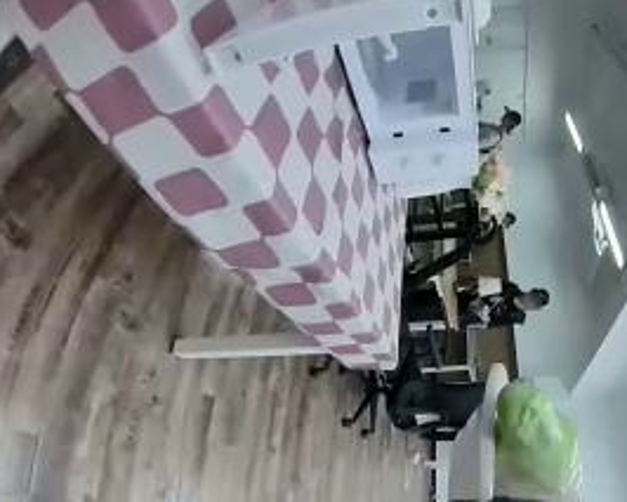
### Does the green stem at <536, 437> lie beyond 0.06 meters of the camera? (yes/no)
Yes.

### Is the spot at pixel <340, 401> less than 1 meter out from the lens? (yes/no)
No.

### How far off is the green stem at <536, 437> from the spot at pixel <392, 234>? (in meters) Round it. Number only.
0.94

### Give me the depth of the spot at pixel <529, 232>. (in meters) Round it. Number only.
4.34

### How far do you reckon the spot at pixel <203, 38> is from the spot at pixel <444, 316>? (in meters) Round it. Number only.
2.34

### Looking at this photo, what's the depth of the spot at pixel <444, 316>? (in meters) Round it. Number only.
2.37

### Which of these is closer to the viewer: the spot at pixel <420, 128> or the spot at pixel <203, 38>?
spot at pixel <203, 38>

